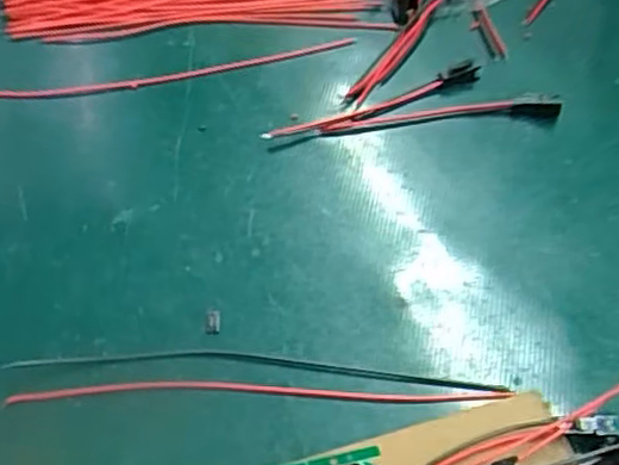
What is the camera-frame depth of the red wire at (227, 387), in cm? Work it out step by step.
Edges: (14, 394), (512, 394)
Real size across the view: about 17.3 cm
Apparent size = 512 - 14 = 498 px
Focal length: about 780 px
Depth = focal length * real size / apparent size = 780 * 17.3 / 498 = 27.1 cm
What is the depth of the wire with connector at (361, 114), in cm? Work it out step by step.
Edges: (269, 141), (479, 65)
Real size across the view: about 9.8 cm
Apparent size = sqrt((479 - 269)^2 + (141 - 65)^2) = 223 px
Depth = focal length * real size / apparent size = 780 * 9.8 / 223 = 34.3 cm
